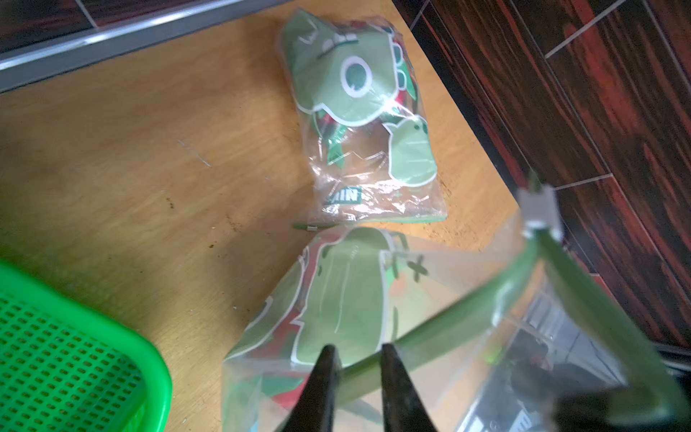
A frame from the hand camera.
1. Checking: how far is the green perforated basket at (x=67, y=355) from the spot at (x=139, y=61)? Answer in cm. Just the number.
32.6
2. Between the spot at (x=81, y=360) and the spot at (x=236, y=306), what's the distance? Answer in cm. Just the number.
14.6
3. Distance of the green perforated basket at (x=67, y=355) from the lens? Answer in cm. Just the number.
24.3
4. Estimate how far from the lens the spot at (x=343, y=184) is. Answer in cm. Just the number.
34.2
